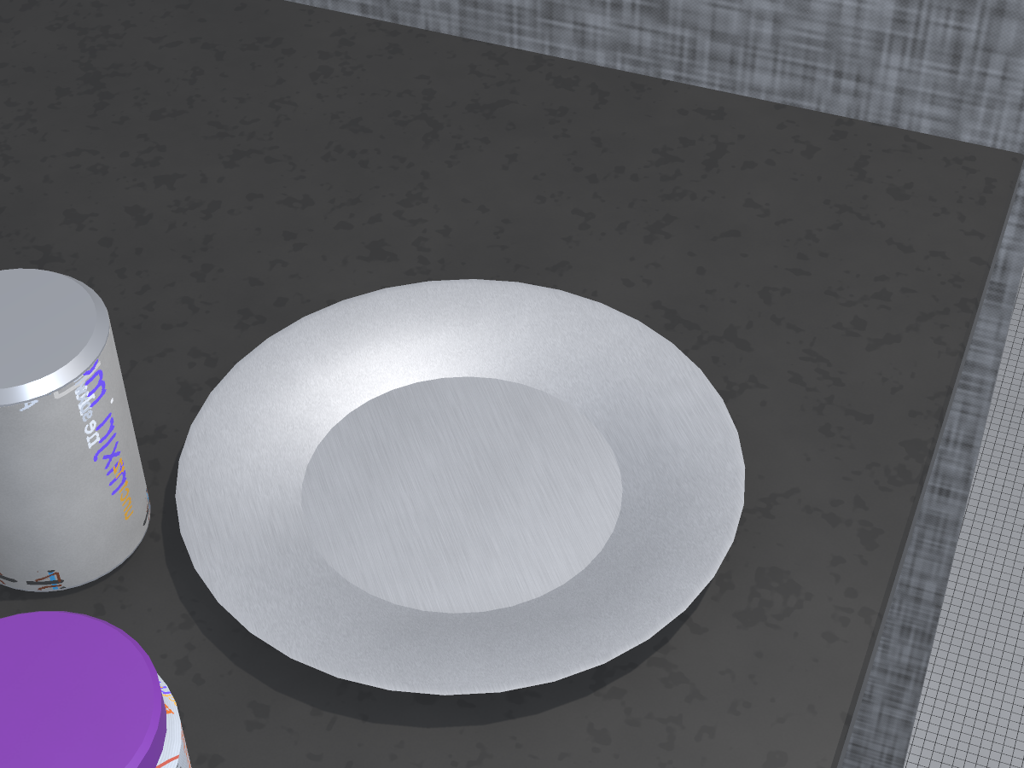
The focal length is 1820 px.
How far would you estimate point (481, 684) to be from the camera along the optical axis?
66.0 centimetres

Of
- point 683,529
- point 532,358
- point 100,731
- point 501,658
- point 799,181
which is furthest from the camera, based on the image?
point 799,181

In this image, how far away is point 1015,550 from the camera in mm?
1662

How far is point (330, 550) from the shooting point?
2.377 ft

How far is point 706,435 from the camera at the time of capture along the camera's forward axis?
0.75 metres

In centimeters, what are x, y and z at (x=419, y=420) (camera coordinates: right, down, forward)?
(-4.0, 1.5, 77.7)

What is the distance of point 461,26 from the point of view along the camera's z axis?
1.06m

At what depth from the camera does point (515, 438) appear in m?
0.77

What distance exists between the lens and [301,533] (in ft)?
2.40

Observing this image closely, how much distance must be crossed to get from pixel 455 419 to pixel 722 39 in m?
0.33

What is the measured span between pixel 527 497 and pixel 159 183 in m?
0.28

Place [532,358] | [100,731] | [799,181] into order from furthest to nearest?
[799,181] → [532,358] → [100,731]

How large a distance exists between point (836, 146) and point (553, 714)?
37.8 centimetres

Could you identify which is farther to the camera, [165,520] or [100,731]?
[165,520]

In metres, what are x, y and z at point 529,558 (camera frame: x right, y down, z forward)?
(0.007, 0.069, 0.721)

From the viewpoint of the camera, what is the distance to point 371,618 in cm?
69.4

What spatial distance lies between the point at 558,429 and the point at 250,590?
0.504 feet

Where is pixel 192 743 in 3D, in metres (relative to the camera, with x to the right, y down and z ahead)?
(-0.117, 0.131, 0.664)

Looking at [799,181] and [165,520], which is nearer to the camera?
[165,520]

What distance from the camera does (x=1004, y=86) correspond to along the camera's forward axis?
0.96 metres

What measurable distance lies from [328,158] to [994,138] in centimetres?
35.8

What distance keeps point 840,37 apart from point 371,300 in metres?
0.32

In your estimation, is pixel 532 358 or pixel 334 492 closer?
pixel 334 492
